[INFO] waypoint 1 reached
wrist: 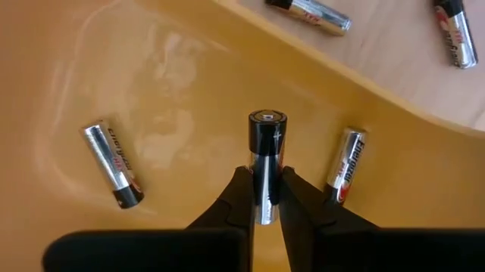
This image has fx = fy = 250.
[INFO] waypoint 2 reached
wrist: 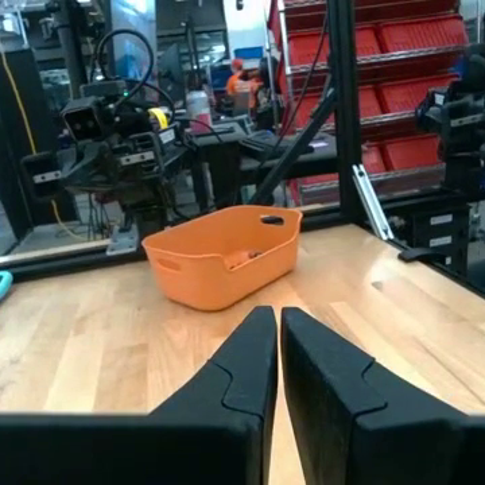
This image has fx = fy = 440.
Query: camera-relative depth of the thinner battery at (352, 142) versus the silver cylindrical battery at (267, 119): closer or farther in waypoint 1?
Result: Farther.
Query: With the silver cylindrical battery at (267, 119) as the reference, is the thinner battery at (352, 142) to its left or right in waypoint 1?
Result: Right.
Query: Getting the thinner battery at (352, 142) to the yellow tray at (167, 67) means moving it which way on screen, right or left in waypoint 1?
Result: Left.
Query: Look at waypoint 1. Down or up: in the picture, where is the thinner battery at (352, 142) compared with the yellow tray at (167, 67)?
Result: Down.
